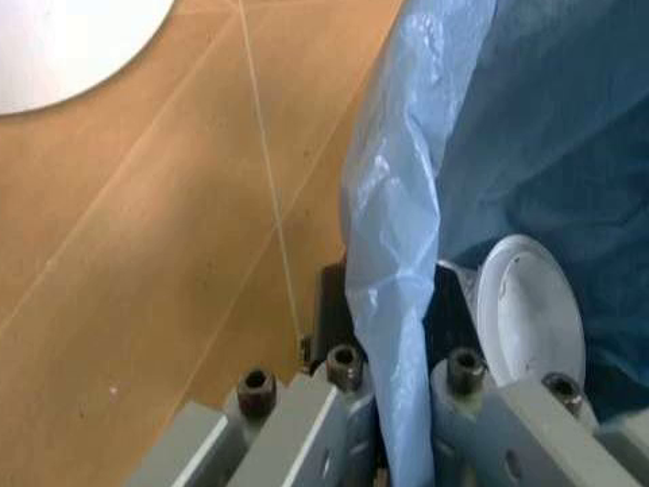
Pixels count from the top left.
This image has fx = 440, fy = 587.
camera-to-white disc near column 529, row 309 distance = 247 mm
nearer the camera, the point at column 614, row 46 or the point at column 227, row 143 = the point at column 614, row 46
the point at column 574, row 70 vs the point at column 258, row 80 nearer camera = the point at column 574, row 70
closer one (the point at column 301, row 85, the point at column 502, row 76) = the point at column 502, row 76
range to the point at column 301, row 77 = 481 mm
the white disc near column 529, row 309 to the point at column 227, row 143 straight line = 310 mm
